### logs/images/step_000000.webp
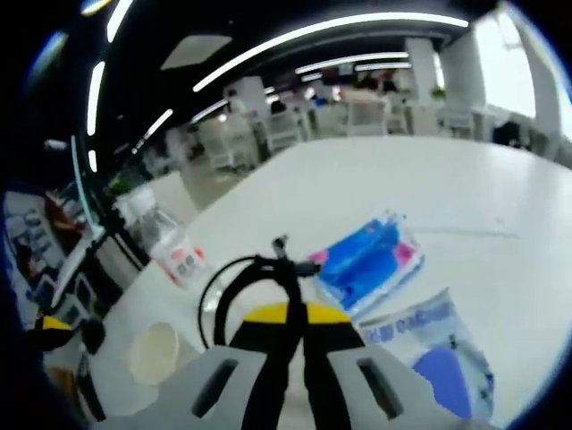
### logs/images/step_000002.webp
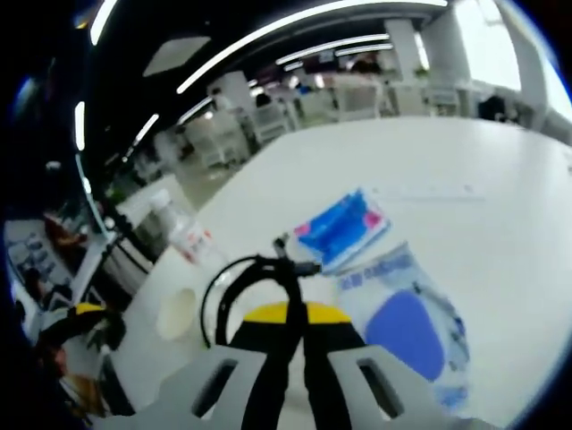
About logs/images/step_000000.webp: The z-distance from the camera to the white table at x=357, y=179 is 16.6 inches.
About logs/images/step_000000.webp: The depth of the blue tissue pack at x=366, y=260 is 8.1 inches.
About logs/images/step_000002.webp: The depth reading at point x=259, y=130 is 102.1 inches.
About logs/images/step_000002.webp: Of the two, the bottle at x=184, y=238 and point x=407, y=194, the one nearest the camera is the bottle at x=184, y=238.
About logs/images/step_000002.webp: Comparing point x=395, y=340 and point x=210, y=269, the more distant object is point x=210, y=269.
